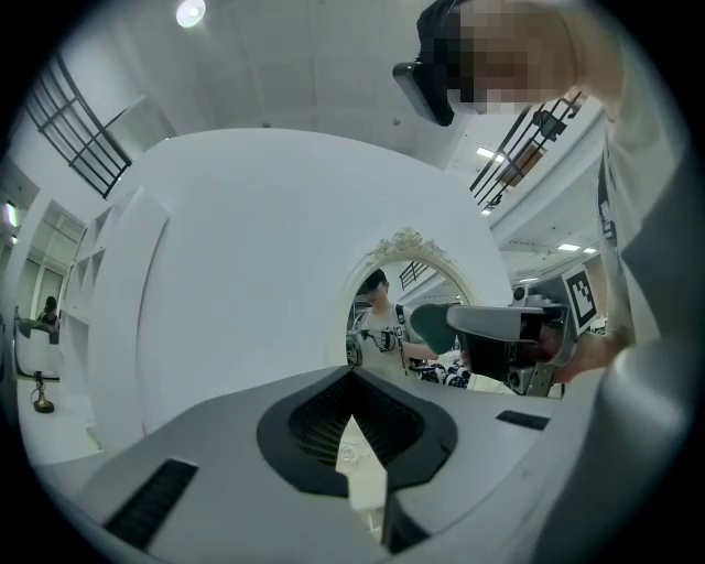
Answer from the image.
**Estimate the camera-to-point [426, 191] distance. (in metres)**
0.698

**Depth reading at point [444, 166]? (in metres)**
3.743

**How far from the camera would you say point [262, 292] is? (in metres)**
0.500

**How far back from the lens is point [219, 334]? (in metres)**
0.451

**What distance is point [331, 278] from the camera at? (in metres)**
0.522

